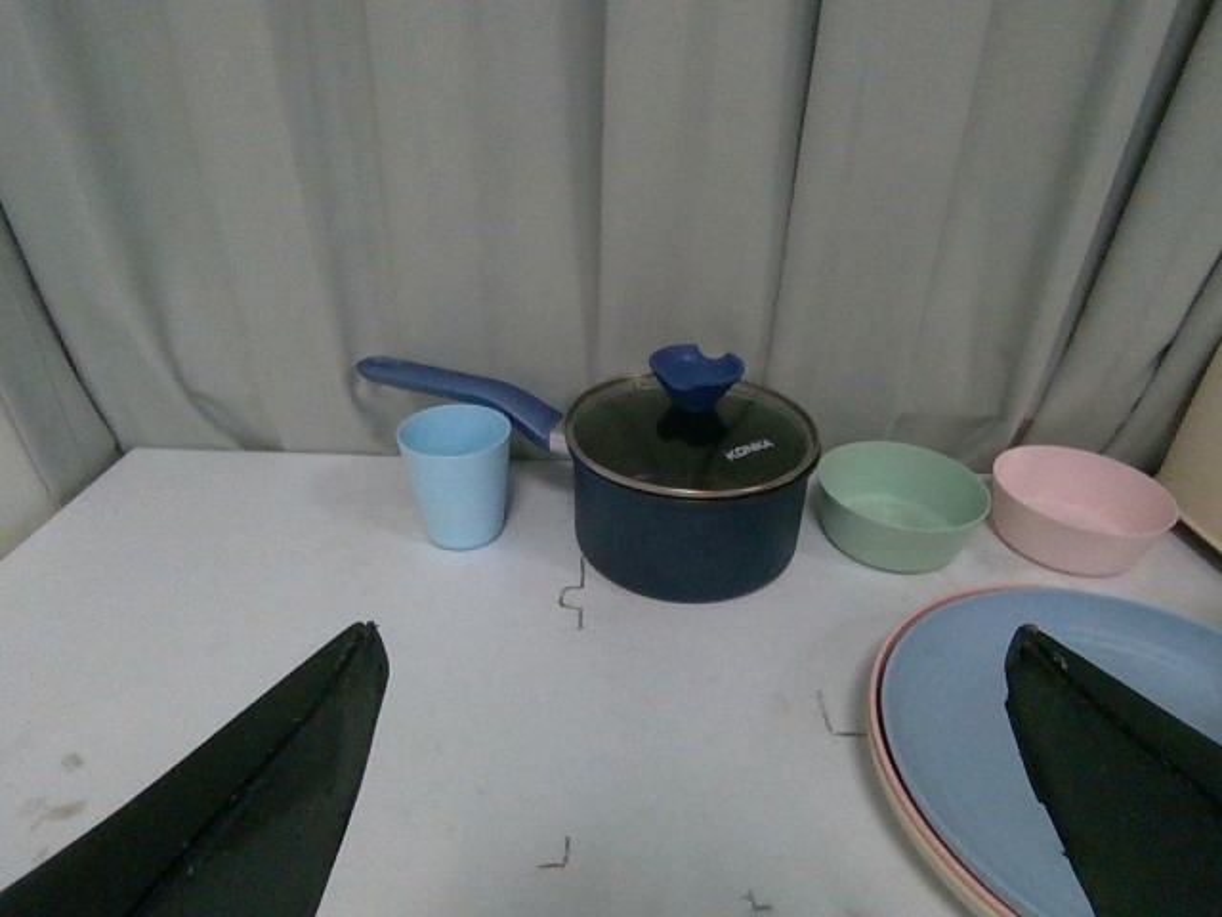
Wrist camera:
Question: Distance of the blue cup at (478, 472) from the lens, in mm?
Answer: 511 mm

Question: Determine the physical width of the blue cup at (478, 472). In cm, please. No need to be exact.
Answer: 7 cm

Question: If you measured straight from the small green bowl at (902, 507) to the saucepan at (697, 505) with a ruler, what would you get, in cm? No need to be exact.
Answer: 23 cm

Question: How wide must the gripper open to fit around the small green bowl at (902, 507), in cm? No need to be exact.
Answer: 12 cm

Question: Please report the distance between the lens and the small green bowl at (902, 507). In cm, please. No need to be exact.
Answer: 59 cm

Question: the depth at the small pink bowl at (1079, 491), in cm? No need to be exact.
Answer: 60 cm

